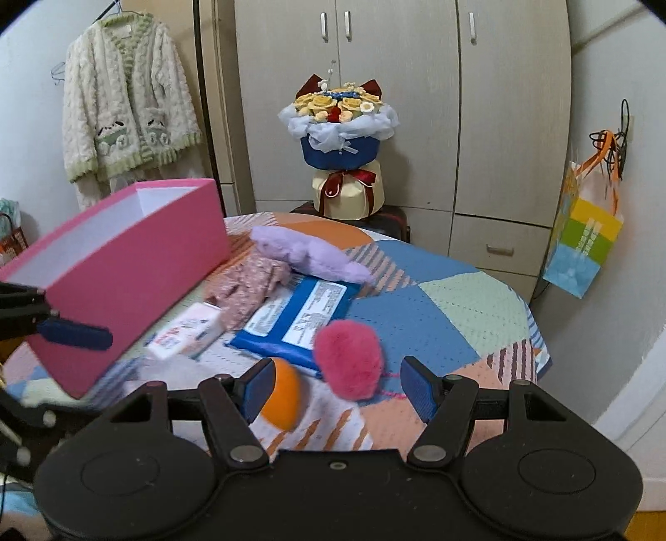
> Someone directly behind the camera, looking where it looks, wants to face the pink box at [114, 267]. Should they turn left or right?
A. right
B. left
B
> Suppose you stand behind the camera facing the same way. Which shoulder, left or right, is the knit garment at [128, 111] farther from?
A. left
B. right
B
